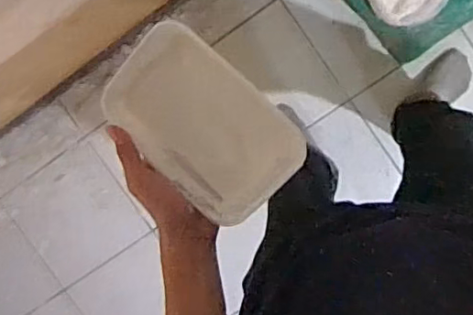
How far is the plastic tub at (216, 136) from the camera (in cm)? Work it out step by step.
Opposite edges: (129, 53), (274, 193)
Real span ~ 18.2 cm
Apparent span = sqrt((274 - 129)**2 + (193 - 53)**2) = 202 px
Focal length ~ 590 px
Depth = focal length * real span / apparent span = 590 * 18.2 / 202 = 53.2 cm
